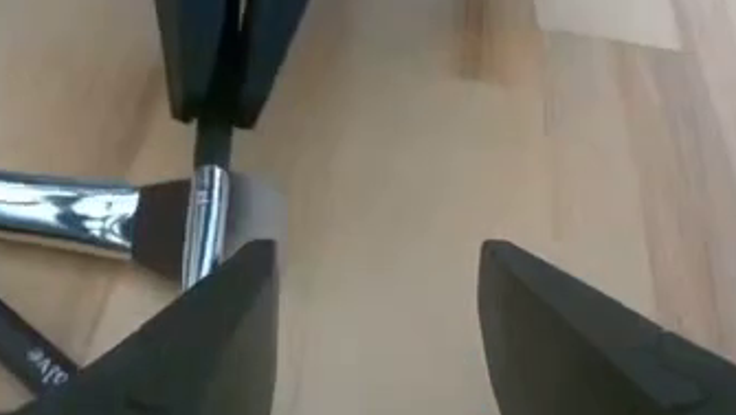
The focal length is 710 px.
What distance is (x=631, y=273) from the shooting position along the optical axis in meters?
0.155

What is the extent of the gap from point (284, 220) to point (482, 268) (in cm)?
5.2

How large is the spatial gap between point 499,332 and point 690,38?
14.4cm

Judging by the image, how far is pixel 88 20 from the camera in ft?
0.574

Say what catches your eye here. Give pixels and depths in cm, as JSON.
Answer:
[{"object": "silvery ferrule", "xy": [16, 207], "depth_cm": 13.1}]

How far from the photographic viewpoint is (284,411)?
0.127 metres

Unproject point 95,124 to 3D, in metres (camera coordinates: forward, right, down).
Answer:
(0.157, -0.062, -0.019)

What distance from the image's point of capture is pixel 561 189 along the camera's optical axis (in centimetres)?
16.5

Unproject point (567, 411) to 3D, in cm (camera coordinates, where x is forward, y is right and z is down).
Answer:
(8.2, 2.2, 2.2)

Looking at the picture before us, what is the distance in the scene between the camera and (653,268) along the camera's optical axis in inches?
6.15

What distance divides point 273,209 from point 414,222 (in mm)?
31

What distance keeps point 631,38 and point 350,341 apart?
12.4cm

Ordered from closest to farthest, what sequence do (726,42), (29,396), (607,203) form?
(29,396) < (607,203) < (726,42)

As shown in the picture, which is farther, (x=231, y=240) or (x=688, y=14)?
(x=688, y=14)

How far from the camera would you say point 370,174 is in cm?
16.0

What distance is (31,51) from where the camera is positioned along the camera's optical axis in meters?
0.166

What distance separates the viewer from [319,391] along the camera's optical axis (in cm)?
13.0

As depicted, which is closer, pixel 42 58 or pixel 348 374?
pixel 348 374
